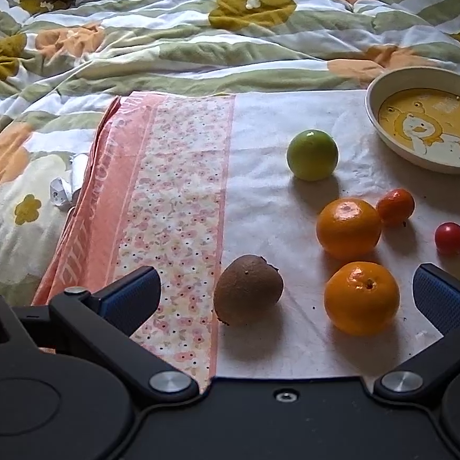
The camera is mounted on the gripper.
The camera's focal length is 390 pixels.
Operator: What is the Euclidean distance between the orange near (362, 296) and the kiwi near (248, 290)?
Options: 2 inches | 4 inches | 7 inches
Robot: 4 inches
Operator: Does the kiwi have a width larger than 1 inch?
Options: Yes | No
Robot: Yes
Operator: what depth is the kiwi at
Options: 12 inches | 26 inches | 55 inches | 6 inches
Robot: 12 inches
